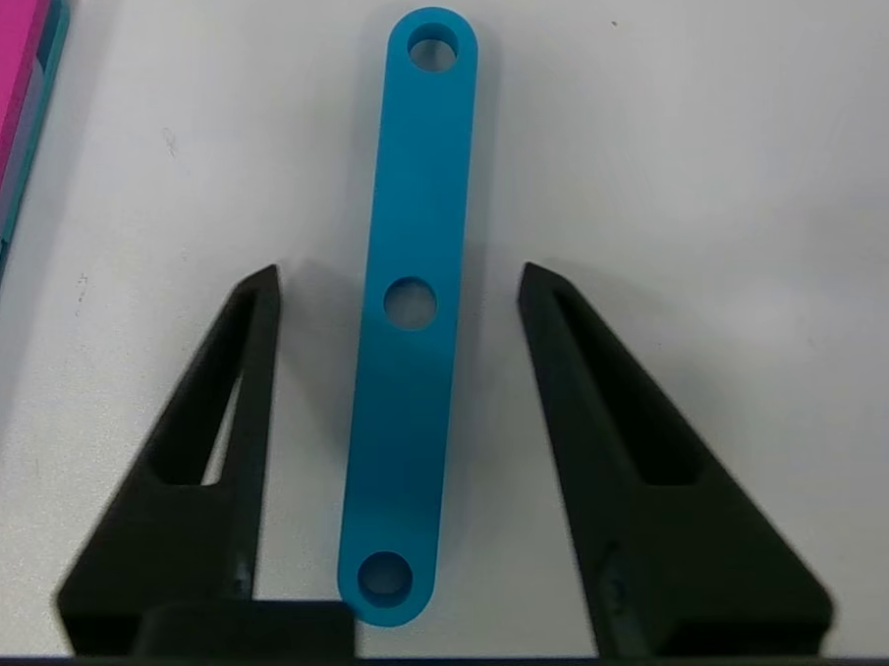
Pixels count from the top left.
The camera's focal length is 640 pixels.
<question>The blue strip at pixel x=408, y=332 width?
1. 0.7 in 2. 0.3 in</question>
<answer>1.</answer>
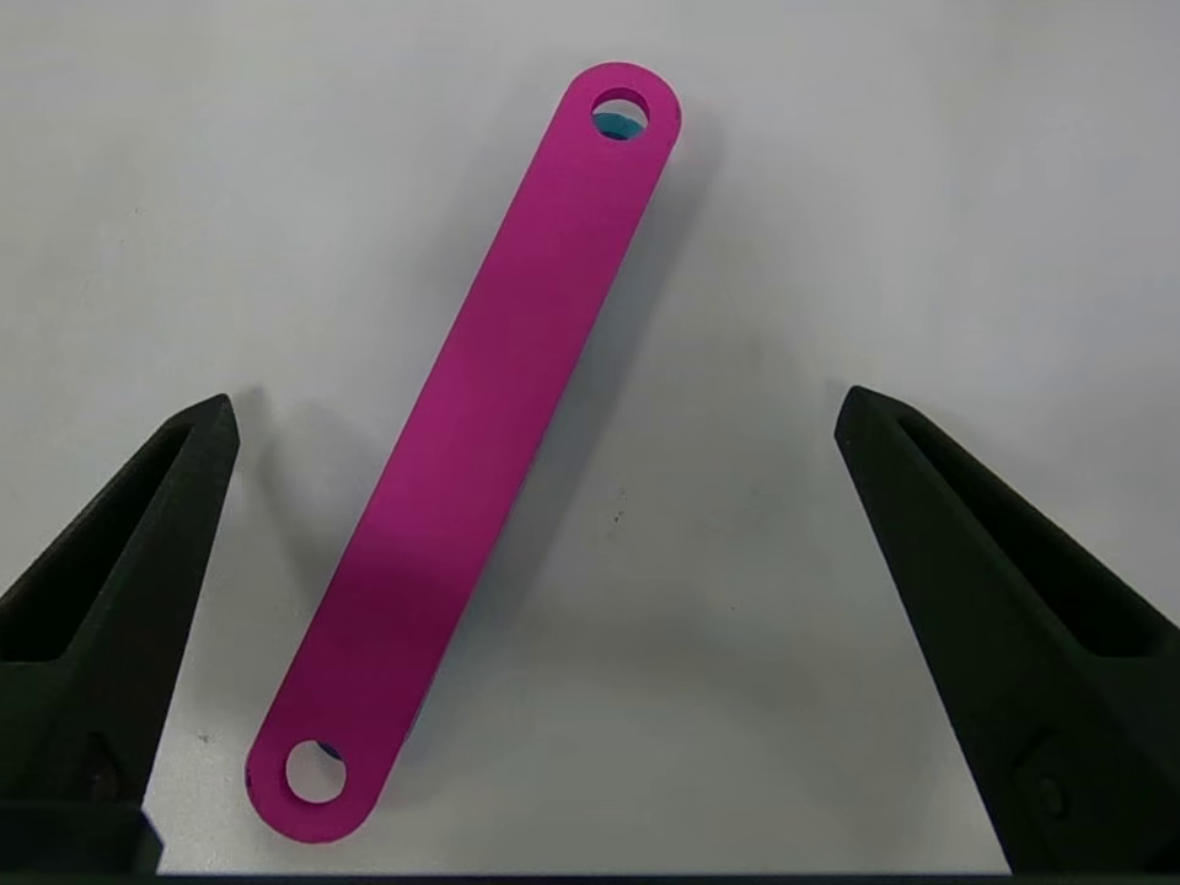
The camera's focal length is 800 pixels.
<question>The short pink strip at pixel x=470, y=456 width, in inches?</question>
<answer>0.8 in</answer>
